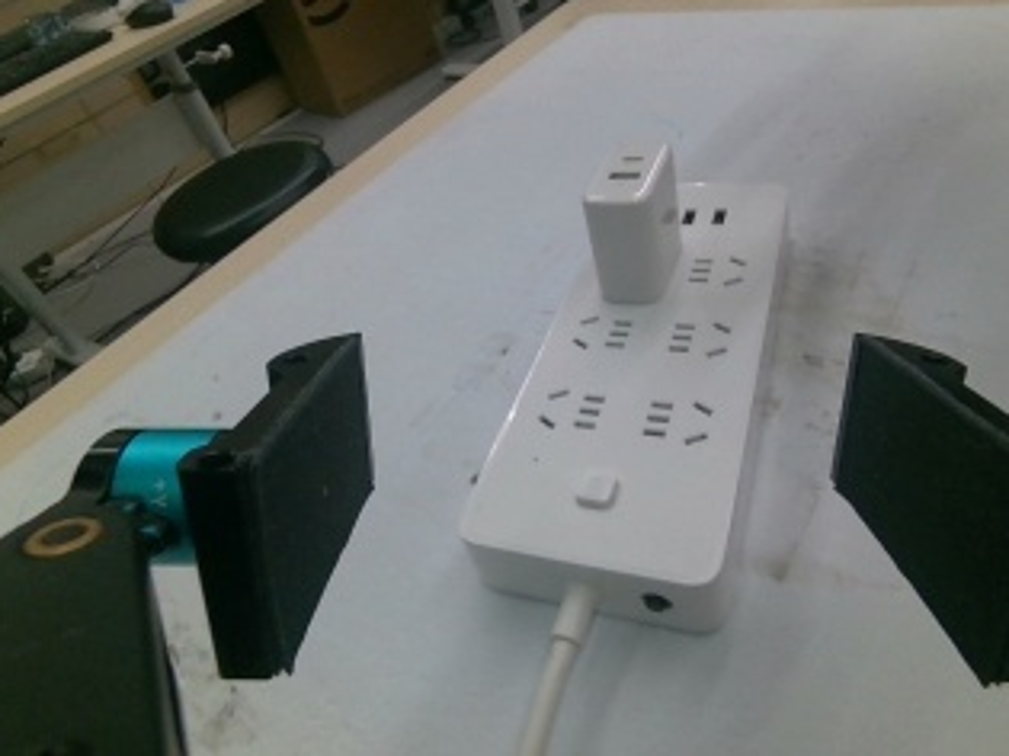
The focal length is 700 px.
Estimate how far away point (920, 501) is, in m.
0.09
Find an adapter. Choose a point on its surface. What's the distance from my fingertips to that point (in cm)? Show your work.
Where the fingertips would meet: pixel (601, 417), depth ≈ 11.4 cm
Adapter: pixel (632, 222), depth ≈ 26.4 cm
Ahead = object depth − fingertip depth = 26.4 − 11.4 = 15.0 cm
Right of the fingertips ≈ 2.5 cm
Down from the fingertips ≈ -6.4 cm
Distance = √(ahead² + right² + down²) = √(15.0² + 2.5² + (-6.4)²) = 16.5 cm
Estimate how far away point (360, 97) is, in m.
2.54
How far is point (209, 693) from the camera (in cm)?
24.0
